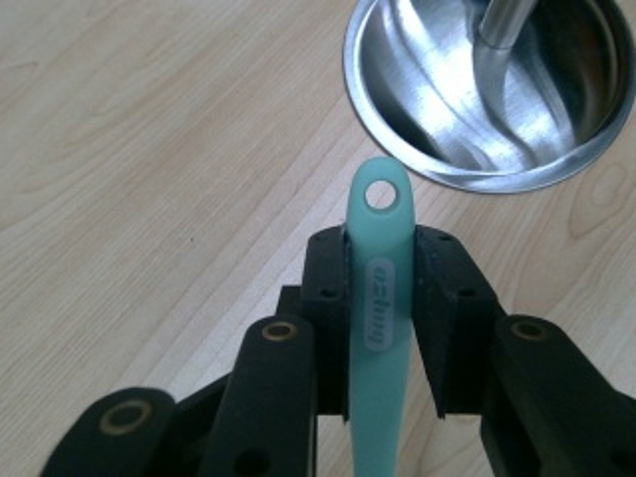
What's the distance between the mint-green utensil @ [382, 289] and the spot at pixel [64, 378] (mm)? About 171 millimeters.
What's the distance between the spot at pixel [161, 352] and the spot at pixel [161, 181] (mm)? About 83 millimeters.
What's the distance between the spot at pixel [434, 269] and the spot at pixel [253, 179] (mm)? About 144 millimeters.
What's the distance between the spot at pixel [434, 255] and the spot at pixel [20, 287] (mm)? About 209 millimeters.
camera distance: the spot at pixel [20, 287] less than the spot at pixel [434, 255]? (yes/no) No.
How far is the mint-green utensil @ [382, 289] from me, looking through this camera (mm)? About 108 millimeters.
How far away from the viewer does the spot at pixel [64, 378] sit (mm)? About 201 millimeters.
